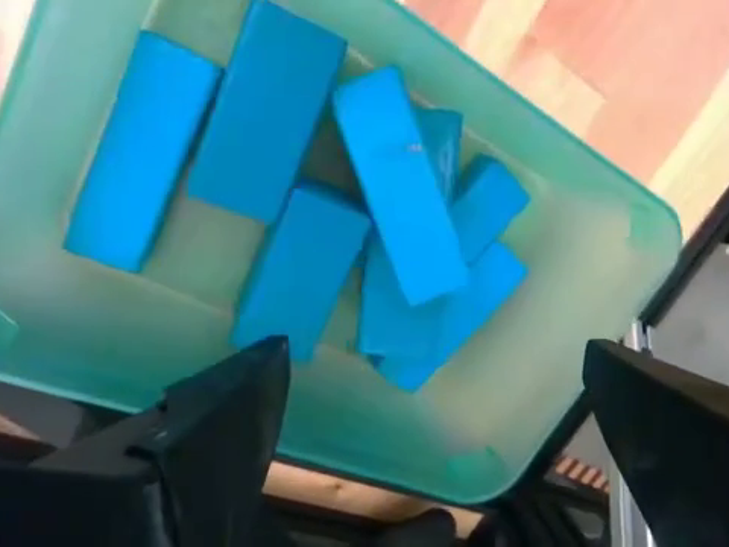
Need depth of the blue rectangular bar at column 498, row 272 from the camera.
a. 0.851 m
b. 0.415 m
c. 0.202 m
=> c.
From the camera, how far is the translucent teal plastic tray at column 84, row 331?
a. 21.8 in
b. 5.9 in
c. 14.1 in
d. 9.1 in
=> b.
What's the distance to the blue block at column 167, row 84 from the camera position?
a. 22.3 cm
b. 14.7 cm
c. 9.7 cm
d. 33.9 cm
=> b.
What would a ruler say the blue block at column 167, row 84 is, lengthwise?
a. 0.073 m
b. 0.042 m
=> a.
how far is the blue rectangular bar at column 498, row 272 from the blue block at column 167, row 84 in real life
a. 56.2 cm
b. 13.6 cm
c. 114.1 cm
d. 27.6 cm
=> b.
